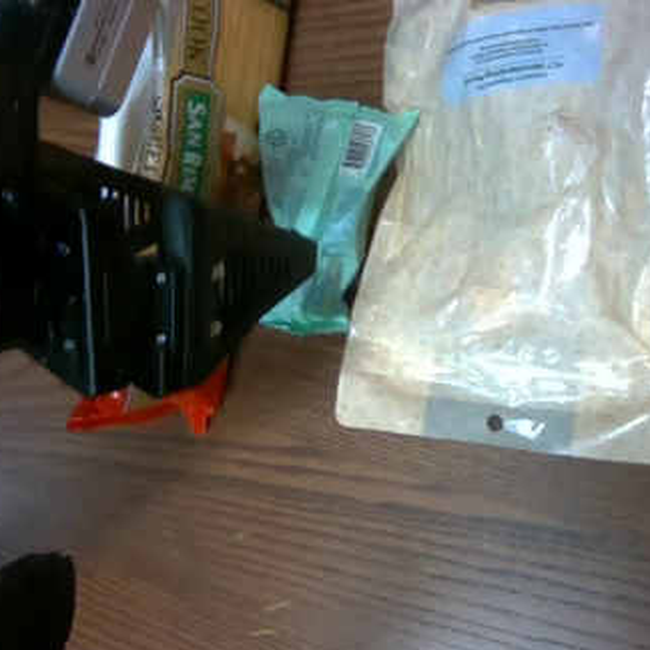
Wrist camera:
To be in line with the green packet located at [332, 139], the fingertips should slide 2.7 centimeters to the left.
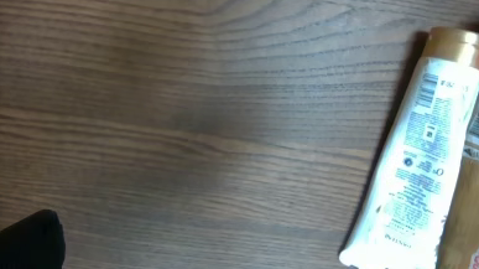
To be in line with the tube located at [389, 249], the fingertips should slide 9.8 centimeters to the right.
